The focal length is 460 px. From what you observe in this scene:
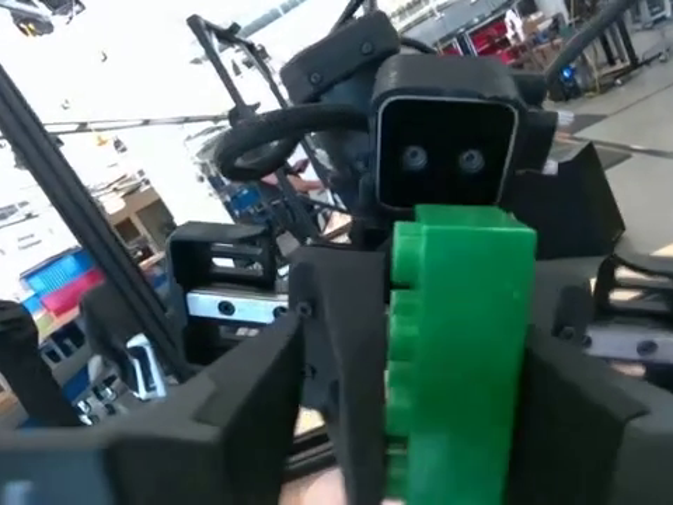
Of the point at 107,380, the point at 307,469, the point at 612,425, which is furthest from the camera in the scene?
the point at 107,380

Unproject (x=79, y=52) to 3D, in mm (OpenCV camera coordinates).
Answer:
(-2047, -1593, 3638)

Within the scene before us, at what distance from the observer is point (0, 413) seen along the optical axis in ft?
9.011

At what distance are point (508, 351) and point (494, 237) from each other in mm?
22

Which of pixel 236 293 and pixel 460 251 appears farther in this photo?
pixel 236 293

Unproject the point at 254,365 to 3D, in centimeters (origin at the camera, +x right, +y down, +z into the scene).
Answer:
(-1.3, 1.8, 7.4)

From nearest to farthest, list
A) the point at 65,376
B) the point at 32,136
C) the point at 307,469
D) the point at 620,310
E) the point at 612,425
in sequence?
the point at 612,425, the point at 620,310, the point at 32,136, the point at 307,469, the point at 65,376

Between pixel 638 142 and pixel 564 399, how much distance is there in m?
4.036

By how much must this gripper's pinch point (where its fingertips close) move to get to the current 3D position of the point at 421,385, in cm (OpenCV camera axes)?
(0.2, 0.8, -2.2)

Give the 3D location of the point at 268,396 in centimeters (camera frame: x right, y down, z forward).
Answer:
(-1.1, 2.3, 7.3)

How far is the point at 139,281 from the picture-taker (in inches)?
22.11

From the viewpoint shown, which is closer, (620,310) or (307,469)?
(620,310)

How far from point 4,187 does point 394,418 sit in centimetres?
452.1

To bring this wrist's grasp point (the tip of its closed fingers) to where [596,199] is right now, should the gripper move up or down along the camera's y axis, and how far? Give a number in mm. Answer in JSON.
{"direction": "up", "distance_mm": 276}

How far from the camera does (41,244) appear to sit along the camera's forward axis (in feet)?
12.611

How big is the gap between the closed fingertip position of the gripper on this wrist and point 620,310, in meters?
0.107

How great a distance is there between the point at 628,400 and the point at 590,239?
2.457 metres

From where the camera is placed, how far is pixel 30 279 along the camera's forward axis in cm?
336.4

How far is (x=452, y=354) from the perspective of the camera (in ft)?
0.279

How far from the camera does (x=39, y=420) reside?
62.9cm

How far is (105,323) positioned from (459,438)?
259.0 cm

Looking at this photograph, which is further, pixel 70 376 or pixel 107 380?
pixel 107 380

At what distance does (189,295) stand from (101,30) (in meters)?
4.359

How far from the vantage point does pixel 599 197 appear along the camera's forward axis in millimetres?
2174

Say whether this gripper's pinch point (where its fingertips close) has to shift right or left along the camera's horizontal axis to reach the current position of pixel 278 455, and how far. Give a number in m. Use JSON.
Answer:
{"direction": "left", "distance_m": 0.025}

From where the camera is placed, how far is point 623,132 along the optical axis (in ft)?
11.943

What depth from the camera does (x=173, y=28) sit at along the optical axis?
4.101m
